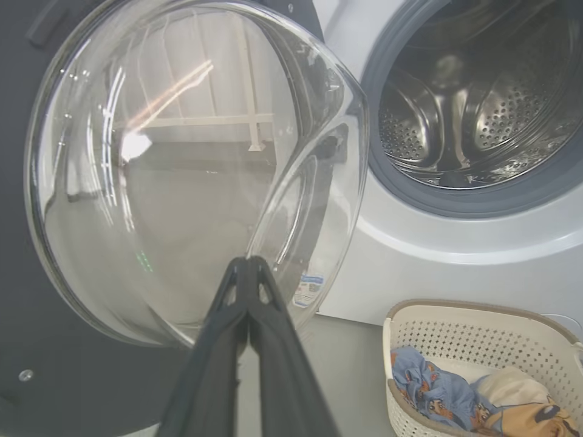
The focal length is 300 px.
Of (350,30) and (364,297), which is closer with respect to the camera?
(350,30)

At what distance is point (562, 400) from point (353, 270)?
348 mm

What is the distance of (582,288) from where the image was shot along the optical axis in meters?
0.486

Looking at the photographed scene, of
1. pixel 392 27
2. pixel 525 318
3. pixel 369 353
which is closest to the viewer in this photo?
pixel 392 27

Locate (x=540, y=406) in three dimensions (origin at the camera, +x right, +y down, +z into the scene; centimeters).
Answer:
(34.1, 25.8, 43.8)

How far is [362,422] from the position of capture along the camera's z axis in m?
0.509

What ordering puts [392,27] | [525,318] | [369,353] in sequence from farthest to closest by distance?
[369,353] > [525,318] > [392,27]

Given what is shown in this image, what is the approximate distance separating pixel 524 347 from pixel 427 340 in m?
0.147

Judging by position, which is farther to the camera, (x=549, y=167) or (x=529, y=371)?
(x=529, y=371)

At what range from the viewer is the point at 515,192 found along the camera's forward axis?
1.471 feet

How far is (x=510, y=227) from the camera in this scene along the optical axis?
18.77 inches

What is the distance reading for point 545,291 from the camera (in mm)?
505

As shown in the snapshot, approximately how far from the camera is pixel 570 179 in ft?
1.372

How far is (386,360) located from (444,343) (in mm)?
199

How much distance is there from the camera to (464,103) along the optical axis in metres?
0.605

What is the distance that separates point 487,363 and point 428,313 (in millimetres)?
147

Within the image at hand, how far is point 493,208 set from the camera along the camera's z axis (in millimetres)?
465

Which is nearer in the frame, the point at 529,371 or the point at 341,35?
the point at 341,35

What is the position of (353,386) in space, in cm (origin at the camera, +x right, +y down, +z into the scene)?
(10.9, 30.2, 55.8)

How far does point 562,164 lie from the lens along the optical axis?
0.415 m

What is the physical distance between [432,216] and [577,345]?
275 mm

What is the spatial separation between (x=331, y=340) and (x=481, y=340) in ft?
0.866

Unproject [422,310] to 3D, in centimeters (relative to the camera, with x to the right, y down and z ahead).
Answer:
(23.0, 16.3, 56.1)
